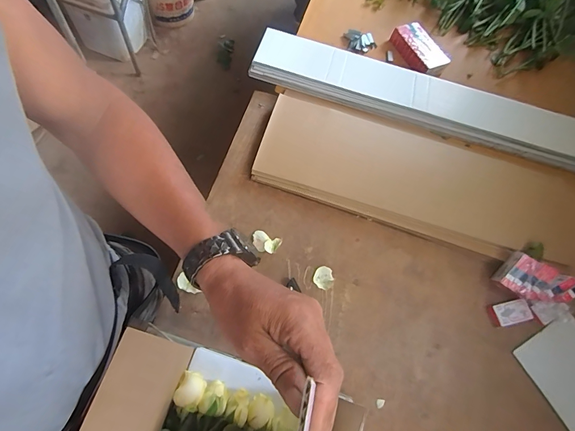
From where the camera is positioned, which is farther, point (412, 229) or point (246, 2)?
point (246, 2)

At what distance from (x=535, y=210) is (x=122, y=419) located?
820 millimetres

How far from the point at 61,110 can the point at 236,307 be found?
224mm

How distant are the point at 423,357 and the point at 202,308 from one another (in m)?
0.39

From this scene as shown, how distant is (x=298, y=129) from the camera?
723 millimetres

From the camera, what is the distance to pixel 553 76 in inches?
36.72

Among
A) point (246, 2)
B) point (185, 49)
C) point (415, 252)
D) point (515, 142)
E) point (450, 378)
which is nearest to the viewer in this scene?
point (450, 378)

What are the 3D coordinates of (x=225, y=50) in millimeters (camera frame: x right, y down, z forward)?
(-330, -873, 1758)

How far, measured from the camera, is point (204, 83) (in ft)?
5.58

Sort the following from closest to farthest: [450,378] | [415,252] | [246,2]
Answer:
[450,378] < [415,252] < [246,2]

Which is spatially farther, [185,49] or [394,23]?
[185,49]

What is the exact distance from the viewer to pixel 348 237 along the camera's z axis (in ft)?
2.19

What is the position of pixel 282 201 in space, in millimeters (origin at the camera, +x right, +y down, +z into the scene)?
(-12, -28, 672)

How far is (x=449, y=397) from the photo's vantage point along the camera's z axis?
0.57 m

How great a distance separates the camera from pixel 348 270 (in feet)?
2.09

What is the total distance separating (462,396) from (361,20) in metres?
0.93

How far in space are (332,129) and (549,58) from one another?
0.66m

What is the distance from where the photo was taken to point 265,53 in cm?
81.1

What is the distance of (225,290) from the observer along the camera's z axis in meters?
0.27

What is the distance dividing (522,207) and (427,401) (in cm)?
44.3

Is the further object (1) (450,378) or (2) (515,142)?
(2) (515,142)

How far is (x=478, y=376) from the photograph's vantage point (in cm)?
59.2

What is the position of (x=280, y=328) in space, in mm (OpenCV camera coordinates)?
(-6, 81, 242)
